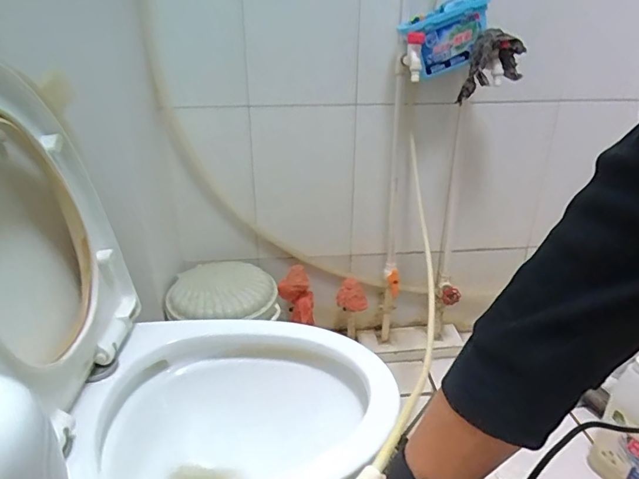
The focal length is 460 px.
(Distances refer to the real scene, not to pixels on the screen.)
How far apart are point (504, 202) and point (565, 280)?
3.312ft

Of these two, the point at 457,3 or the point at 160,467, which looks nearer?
the point at 160,467

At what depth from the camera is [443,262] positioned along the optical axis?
123.0 centimetres

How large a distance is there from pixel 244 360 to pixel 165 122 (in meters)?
0.61

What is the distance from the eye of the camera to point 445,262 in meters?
1.22

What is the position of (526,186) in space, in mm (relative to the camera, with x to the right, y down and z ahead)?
(541, -139, 1194)

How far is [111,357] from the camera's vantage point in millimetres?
688

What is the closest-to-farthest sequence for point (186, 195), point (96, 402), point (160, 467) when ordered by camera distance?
point (96, 402), point (160, 467), point (186, 195)

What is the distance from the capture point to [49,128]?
59.7 cm

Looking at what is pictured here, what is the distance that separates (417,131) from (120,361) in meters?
0.78

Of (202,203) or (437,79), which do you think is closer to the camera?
(437,79)

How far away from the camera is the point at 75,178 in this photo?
2.117ft

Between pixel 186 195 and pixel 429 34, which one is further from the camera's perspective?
pixel 186 195

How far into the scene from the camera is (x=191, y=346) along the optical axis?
2.530ft

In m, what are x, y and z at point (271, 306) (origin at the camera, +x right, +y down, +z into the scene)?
(-0.106, 0.149, 1.011)

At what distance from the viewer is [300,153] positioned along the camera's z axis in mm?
1169

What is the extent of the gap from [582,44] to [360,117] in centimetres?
53.9

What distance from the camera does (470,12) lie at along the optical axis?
887 millimetres

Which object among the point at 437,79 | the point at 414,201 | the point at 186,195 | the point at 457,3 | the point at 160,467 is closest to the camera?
the point at 160,467

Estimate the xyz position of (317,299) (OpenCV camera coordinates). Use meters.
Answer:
(-0.005, 0.159, 1.219)

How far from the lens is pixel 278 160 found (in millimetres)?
1150

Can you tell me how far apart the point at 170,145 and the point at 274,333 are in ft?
2.17

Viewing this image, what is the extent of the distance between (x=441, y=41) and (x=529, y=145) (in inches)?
15.90
